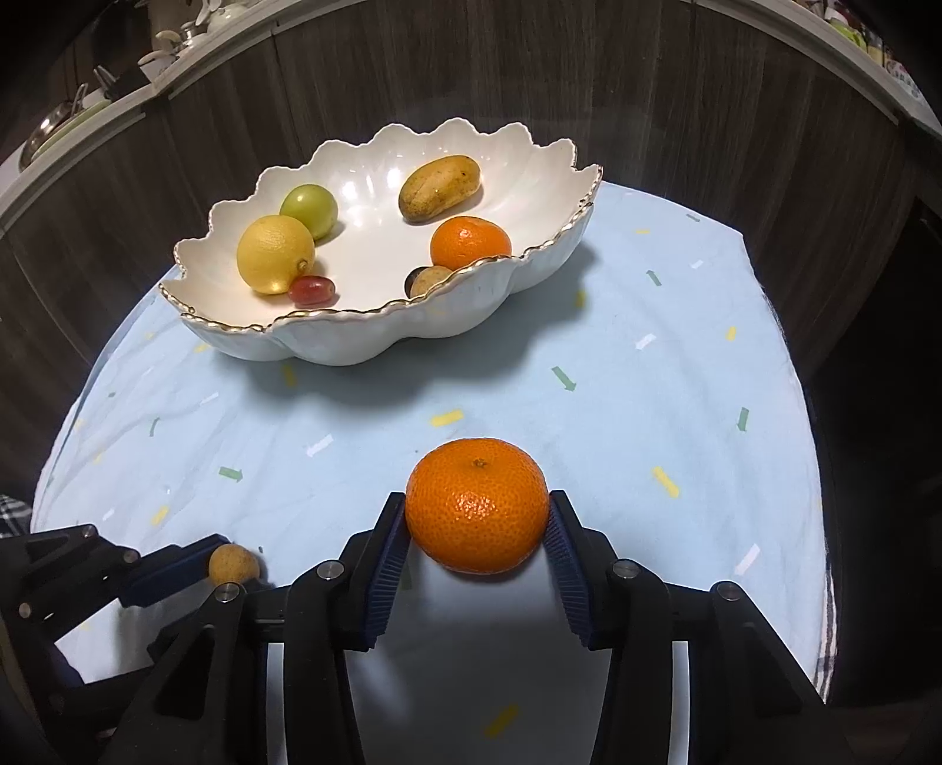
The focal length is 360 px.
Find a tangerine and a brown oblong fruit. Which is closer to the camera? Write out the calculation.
Tangerine: at (477, 506), depth ≈ 9.9 cm
Brown oblong fruit: at (438, 186), depth ≈ 23.5 cm
Compare the depths: 9.9 < 23.5
Closer to the camera: tangerine
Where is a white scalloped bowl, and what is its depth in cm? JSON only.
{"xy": [383, 336], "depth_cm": 13.5}
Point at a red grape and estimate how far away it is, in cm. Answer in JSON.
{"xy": [312, 289], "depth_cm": 19.4}
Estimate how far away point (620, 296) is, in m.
0.199
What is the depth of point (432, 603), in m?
0.116
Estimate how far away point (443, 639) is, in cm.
10.8
